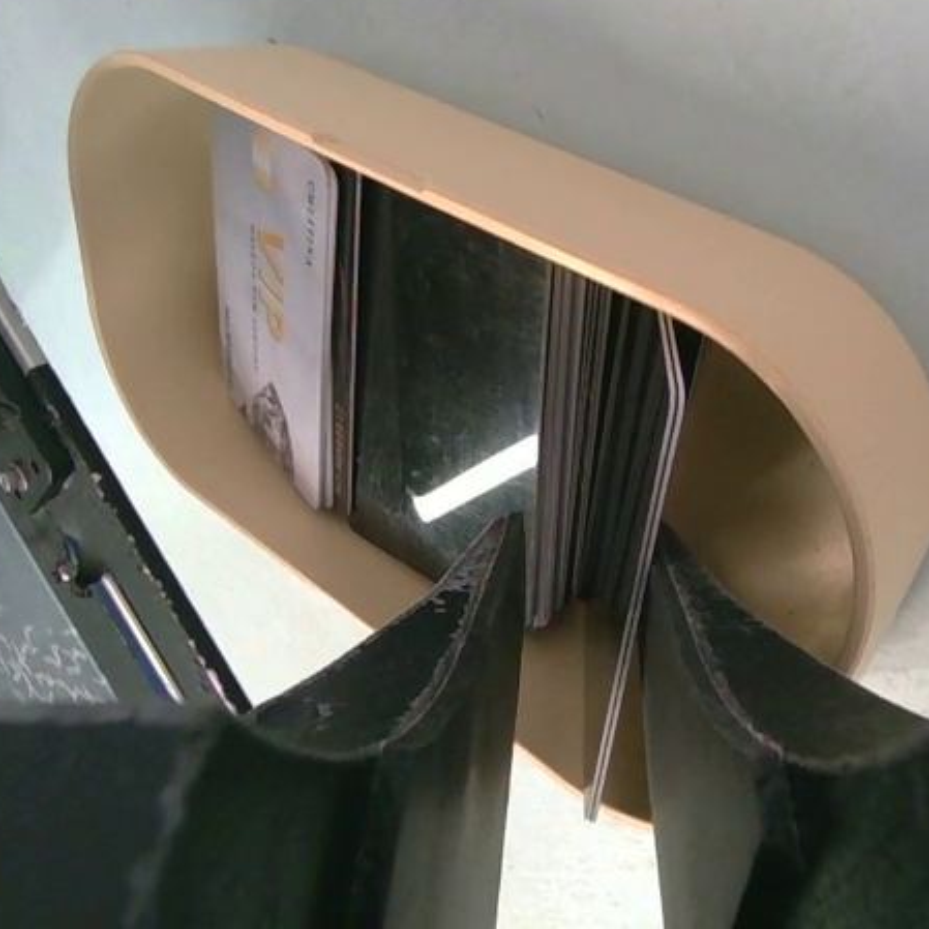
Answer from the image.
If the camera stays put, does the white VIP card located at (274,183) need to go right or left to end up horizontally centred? right
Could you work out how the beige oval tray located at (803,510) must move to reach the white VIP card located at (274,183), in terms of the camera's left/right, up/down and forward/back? 0.100 meters to the left / 0.063 meters up / 0.018 meters forward
